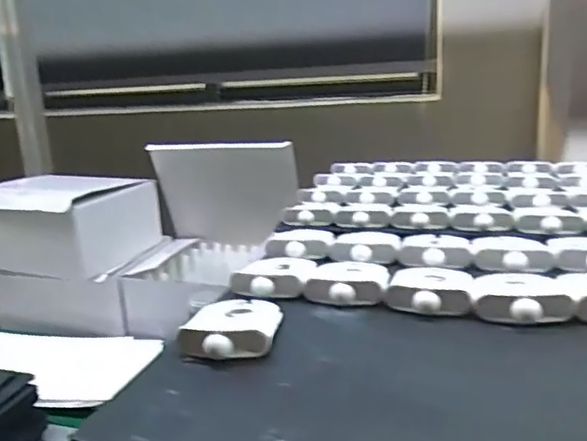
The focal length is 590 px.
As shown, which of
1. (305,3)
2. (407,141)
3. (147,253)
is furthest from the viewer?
(407,141)

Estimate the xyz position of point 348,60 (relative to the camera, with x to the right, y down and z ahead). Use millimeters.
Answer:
(146, -429, 1596)

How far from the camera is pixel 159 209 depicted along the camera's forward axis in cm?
96.7

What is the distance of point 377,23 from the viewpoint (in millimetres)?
1560

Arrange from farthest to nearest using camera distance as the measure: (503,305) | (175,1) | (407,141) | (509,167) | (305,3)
(407,141) > (305,3) > (175,1) > (509,167) > (503,305)

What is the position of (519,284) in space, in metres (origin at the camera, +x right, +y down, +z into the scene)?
(0.162, 0.046, 0.436)

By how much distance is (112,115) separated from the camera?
1.252 m

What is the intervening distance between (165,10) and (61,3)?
0.276 metres

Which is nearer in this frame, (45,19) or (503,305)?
(503,305)

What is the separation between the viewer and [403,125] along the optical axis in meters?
1.722

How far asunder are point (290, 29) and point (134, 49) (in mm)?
433

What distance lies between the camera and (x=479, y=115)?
1.650m

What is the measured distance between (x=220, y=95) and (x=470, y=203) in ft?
3.236

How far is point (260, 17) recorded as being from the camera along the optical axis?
1.441 metres

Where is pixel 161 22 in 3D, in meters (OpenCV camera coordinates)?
(-0.286, -0.431, 1.266)

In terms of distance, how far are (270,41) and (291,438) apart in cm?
132.8

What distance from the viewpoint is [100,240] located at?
849 mm

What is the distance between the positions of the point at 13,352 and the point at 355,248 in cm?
86.0

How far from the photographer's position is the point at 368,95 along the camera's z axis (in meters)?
1.685

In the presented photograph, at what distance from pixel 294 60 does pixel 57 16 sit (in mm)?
669

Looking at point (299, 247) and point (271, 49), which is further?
point (271, 49)

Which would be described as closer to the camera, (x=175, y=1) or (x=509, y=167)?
(x=509, y=167)

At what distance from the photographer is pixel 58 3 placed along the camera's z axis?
3.366 feet
